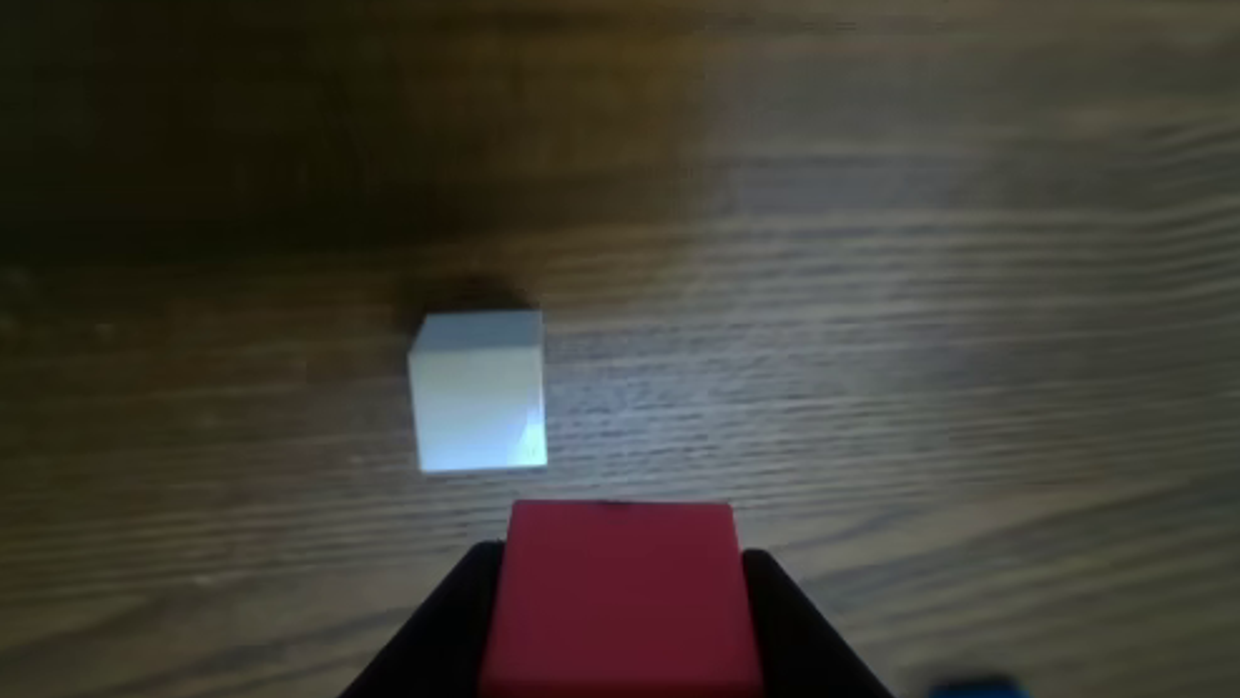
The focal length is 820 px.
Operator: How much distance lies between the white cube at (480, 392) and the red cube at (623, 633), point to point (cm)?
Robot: 8.8 centimeters
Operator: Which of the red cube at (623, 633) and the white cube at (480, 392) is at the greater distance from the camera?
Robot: The white cube
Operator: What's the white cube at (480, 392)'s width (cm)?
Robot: 2.6 centimeters
